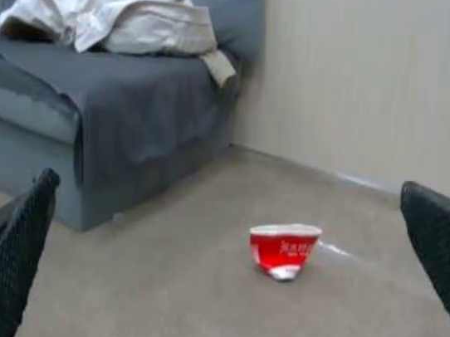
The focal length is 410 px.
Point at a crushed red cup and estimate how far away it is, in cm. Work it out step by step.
Pixel: (282, 247)
Endpoints: (252, 252), (310, 252)
Size in pixels = 310 - 252 = 58 px
Actual size ~ 13.5 cm
Distance from the camera = focal length * actual size / size in pixels = 410 * 13.5 / 58 = 95.4 cm
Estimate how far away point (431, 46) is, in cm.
115.8
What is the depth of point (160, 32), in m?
1.14
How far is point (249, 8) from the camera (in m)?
1.32
